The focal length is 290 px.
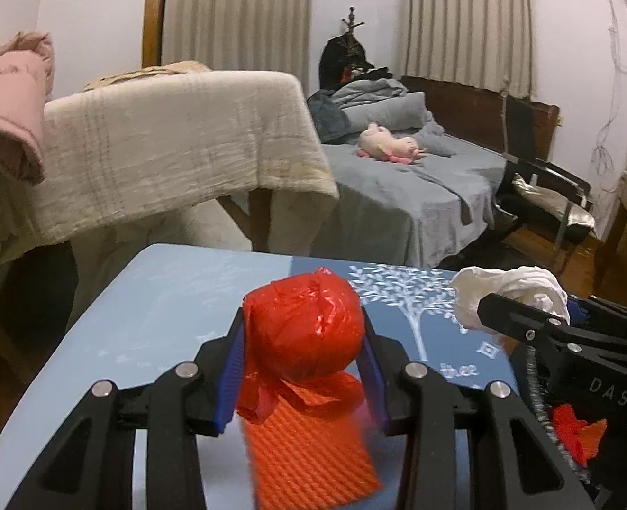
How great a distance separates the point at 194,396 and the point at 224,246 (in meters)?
1.439

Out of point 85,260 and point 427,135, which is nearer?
point 85,260

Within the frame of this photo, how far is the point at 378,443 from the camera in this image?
0.728ft

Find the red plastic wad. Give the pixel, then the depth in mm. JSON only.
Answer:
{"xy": [304, 327], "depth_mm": 99}

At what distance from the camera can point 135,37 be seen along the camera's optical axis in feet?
4.936

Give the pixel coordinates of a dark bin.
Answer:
[579, 437]

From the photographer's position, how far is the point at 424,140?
1.552 meters

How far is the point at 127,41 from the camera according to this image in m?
1.480

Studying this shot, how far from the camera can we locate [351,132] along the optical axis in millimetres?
1601

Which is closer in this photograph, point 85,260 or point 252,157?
point 252,157

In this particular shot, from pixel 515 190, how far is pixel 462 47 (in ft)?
6.325

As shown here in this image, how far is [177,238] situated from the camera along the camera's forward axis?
4.759ft

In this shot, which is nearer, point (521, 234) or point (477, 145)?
point (521, 234)

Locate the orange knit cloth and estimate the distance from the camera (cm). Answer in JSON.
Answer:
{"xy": [309, 451], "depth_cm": 20.1}

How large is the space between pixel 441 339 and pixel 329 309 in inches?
11.46

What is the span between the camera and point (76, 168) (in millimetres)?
390

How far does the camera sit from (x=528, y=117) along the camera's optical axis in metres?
1.143

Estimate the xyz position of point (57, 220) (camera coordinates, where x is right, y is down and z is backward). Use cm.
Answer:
(-50.2, -6.2, -40.4)

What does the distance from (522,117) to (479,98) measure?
1.340m

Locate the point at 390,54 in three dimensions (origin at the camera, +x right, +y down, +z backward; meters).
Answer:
(0.931, -2.319, -2.738)

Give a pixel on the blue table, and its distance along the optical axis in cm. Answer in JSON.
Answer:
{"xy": [167, 313], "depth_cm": 34.0}
